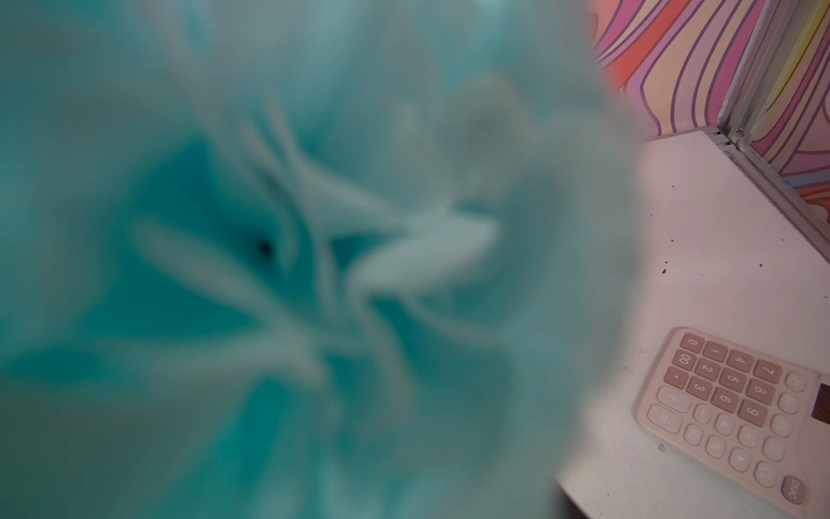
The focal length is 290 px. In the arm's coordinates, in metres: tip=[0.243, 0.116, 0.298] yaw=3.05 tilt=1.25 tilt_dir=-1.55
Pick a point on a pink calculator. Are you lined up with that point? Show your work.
Pink calculator: at (736, 405)
Where the gripper would land if it went straight down: (494, 516)
Gap right in the image ≈ 0.231 m
Gap up in the image ≈ 0.066 m
Image right, in the arm's axes = (cos(yaw), sin(yaw)) = (cos(3.05), sin(3.05)) = (-0.996, 0.091)
Image up, in the arm's axes = (-sin(yaw), cos(yaw)) = (-0.091, -0.996)
Move = gap right · image right + gap up · image up = 0.231 · (-0.996, 0.091) + 0.066 · (-0.091, -0.996) = (-0.236, -0.045) m
Target = tip + move = (0.243, 0.116) + (-0.236, -0.045) = (0.007, 0.071) m
Distance to move = √((-0.236)² + (-0.045)²) = 0.240 m
Lined up (within 0.02 m)? 0.240 ≥ 0.02, so no
